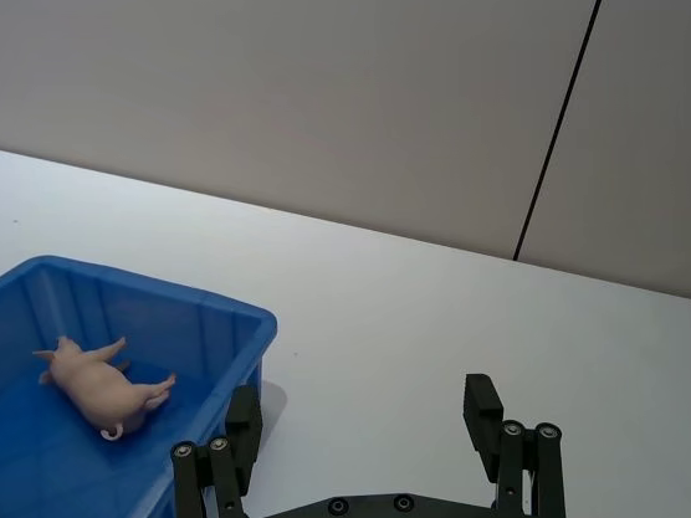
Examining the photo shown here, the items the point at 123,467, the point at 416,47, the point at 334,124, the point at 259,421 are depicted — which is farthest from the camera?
the point at 334,124

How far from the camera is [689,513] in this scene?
29.4cm

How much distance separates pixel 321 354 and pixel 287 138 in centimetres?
25.9

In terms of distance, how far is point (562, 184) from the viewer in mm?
479

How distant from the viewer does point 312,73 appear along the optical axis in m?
0.492

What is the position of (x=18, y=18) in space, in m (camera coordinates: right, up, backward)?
(-0.355, 0.262, -0.534)

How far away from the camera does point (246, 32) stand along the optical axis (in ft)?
1.603

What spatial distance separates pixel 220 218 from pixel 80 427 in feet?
0.942

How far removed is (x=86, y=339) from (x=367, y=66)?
344mm

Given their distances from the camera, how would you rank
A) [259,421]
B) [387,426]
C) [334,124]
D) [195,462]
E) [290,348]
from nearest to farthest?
1. [195,462]
2. [259,421]
3. [387,426]
4. [290,348]
5. [334,124]

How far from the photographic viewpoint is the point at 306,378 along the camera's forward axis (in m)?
0.361

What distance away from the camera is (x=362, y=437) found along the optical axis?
321 mm

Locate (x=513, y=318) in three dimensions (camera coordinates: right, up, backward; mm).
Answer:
(153, -54, -442)

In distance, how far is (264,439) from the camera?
1.025 feet

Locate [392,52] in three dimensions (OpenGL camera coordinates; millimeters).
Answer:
(44, 194, -462)

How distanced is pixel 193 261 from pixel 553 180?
360 mm

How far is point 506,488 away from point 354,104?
16.72 inches

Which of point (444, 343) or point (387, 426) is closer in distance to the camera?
point (387, 426)

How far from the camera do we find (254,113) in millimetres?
529

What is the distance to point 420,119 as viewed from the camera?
48.6 centimetres

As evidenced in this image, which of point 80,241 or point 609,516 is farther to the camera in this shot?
point 80,241

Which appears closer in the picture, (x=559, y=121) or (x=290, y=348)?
(x=290, y=348)

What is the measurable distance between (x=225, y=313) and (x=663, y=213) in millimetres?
419
